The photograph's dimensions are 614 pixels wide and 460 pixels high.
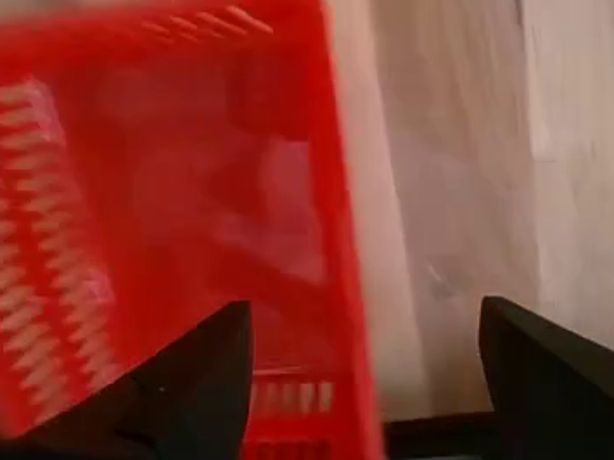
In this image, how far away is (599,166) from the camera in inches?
7.01

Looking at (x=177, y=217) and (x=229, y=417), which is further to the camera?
(x=177, y=217)

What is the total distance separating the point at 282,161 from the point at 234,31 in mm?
43

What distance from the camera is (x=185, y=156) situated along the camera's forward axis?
18.8 cm

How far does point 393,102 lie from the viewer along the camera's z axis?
0.178 m

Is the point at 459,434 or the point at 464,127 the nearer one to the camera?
the point at 464,127

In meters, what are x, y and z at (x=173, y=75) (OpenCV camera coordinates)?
(-0.042, -0.049, 0.178)

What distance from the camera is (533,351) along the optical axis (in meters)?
0.084

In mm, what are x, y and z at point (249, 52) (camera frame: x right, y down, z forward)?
(-17, -55, 173)

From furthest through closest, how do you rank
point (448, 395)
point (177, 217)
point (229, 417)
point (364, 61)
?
point (448, 395), point (177, 217), point (364, 61), point (229, 417)

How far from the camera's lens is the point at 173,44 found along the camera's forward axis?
0.171m

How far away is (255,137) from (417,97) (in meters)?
0.053

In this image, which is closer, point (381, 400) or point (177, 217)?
point (177, 217)

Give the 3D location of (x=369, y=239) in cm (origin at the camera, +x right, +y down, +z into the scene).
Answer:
(2.2, 0.3, 19.7)

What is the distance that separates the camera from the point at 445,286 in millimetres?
201

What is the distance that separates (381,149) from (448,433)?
119 mm

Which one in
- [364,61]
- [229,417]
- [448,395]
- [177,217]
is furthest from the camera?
[448,395]

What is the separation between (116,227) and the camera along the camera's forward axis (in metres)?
0.201

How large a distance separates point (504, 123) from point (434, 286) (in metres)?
0.062

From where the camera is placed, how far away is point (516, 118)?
6.90 inches

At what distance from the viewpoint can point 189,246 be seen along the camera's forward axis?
0.662ft

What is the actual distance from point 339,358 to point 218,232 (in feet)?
0.218

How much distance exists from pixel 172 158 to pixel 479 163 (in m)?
0.102
